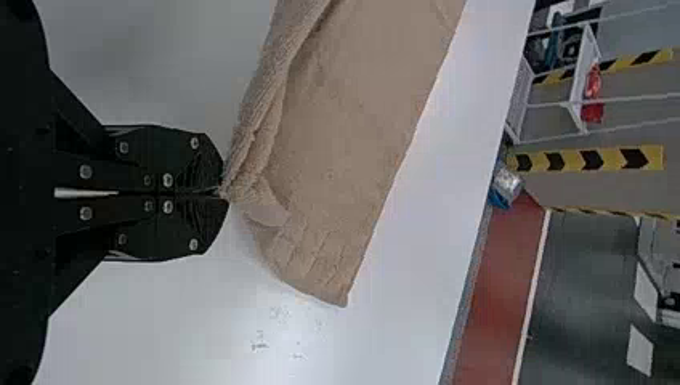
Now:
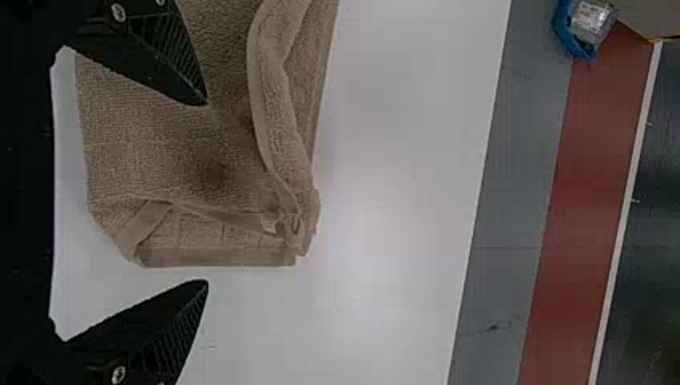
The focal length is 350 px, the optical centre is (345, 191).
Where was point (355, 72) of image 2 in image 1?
[413, 190]
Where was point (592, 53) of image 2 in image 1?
[506, 206]
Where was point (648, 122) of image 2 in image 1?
[540, 272]
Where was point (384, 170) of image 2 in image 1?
[416, 256]
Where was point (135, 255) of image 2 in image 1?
[288, 274]
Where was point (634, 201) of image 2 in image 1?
[528, 337]
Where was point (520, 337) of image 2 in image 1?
out of view
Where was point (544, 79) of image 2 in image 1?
hidden
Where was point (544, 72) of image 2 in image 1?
hidden
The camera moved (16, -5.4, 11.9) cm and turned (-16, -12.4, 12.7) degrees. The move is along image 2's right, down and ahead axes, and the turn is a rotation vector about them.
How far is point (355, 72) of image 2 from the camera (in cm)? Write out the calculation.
In image 1: (413, 190)
Lens distortion: small
Corrected for the turn = (413, 190) rotated by (16, 12.4, -12.7) degrees = (488, 60)
Shift in x = 488 - 355 = 133 px
Pixels from centre = 488 - 345 = 143 px
Depth = (focal length * move right - pixels from centre * move ahead) / shift = (350 * 16 - 143 * 11.9) / 133 = (5600 - 1701.7) / 133 = 3898.3 / 133 = 29.3 cm
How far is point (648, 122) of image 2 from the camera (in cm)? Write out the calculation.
In image 1: (540, 272)
Lens distortion: small
Corrected for the turn = (540, 272) rotated by (16, 12.4, -12.7) degrees = (657, 117)
Shift in x = 657 - 648 = 9 px, too small to triangulate
Estimated depth ≈ 230.5 cm
